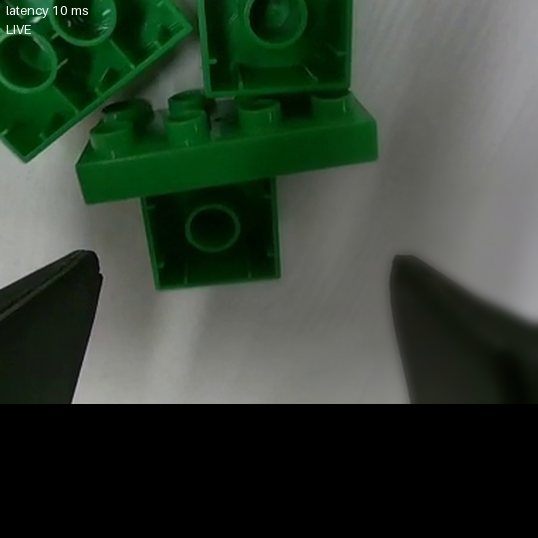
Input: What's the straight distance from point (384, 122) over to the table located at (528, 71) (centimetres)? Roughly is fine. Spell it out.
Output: four centimetres
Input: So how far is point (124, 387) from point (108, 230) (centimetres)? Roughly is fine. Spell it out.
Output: six centimetres
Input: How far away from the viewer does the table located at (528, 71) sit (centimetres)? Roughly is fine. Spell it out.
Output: fifteen centimetres
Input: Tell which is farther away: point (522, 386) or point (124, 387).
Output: point (124, 387)
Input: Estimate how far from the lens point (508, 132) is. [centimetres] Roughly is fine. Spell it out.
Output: fifteen centimetres
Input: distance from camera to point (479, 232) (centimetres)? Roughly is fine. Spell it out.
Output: seventeen centimetres
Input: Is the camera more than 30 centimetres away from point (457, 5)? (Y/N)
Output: N
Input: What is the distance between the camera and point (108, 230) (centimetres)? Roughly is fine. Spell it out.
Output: fifteen centimetres
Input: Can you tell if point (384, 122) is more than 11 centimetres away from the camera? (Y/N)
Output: Y
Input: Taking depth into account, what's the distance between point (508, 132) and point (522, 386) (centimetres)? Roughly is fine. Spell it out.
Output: ten centimetres
